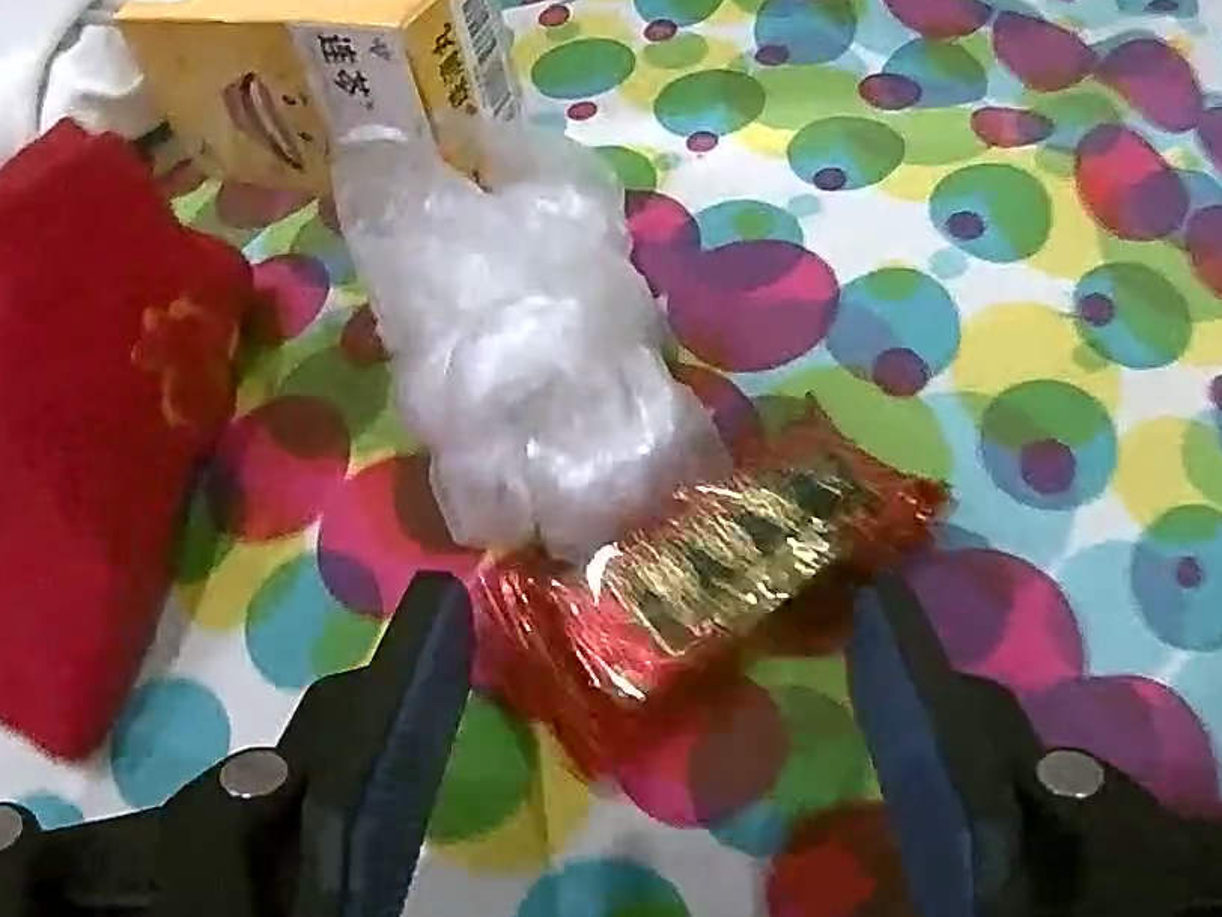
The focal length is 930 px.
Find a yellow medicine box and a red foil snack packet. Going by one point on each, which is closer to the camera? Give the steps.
Yellow medicine box: at (271, 53), depth ≈ 16.0 cm
Red foil snack packet: at (598, 651), depth ≈ 11.5 cm
Comparison: 11.5 < 16.0
Closer: red foil snack packet
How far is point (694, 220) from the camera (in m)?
0.178
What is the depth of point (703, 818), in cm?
11.4
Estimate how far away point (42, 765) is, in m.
0.123
